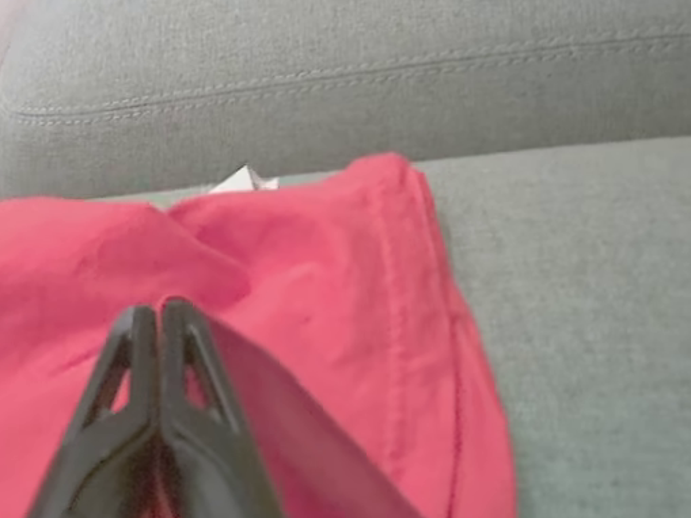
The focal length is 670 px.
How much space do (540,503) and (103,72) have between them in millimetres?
340

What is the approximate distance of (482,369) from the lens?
19.3 centimetres

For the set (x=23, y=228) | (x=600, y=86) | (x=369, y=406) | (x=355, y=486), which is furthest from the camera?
(x=600, y=86)

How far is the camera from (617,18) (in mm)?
375

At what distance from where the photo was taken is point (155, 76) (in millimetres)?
389

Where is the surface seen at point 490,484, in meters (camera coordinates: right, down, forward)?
(0.031, 0.051, 0.164)

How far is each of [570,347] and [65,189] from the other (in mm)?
318

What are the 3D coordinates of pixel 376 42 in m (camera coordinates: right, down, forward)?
(0.015, -0.117, 0.381)

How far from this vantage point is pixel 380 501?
14.3 cm

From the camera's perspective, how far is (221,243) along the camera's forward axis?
0.218 metres

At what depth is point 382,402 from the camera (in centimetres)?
18.1

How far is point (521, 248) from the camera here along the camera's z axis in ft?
0.761

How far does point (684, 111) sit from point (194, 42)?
255mm

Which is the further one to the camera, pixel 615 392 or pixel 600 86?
pixel 600 86

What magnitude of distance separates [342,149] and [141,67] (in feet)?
0.427

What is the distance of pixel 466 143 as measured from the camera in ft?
1.268

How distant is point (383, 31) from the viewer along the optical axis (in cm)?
38.2

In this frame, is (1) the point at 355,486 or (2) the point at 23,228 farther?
(2) the point at 23,228

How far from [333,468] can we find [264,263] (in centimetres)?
9.8

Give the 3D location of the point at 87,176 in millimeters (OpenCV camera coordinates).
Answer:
(-160, -53, 402)

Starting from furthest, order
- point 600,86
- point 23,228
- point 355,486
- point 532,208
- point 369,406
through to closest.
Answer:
point 600,86, point 532,208, point 23,228, point 369,406, point 355,486

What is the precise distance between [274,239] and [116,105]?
8.83 inches

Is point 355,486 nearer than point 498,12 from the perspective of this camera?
Yes
